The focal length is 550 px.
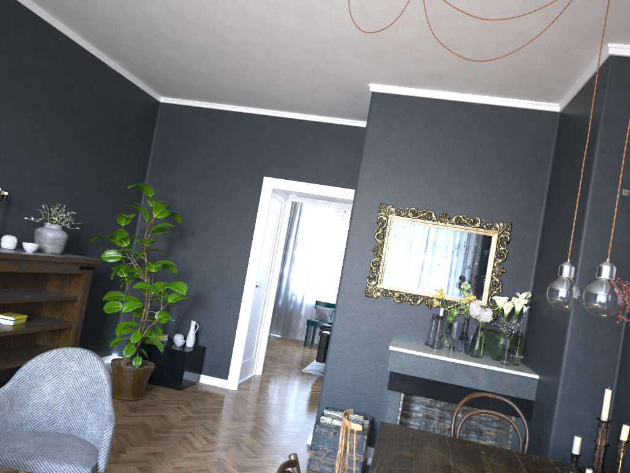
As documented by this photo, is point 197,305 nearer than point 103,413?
No

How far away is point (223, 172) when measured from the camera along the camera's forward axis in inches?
234

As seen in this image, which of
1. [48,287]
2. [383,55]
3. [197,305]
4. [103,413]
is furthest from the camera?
[197,305]

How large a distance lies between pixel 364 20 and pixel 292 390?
4.15 m

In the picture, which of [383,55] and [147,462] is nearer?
[147,462]

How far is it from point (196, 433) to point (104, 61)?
134 inches

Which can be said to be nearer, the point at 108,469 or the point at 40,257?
the point at 108,469

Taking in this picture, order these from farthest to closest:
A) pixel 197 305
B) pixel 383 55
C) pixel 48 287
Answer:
pixel 197 305
pixel 48 287
pixel 383 55

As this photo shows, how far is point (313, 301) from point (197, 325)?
458 cm

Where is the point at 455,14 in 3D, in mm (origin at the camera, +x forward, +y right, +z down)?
(3149, 812, -1331)

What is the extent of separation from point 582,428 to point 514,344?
0.90m

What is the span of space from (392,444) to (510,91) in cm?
296

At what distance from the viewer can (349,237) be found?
4.51 meters

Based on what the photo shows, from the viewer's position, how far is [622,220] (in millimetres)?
3133

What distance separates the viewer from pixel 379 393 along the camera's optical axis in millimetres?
4386

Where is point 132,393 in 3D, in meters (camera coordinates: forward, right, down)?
(4.74, -1.59, 1.29)

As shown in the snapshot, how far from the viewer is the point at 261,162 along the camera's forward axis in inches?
232

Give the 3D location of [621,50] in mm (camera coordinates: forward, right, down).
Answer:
(3176, 1782, -1134)

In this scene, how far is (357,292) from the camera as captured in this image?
447 cm

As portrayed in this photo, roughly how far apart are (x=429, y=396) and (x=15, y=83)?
12.3 ft

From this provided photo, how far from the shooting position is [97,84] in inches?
197

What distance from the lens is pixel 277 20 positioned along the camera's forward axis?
143 inches

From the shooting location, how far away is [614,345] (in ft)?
10.2
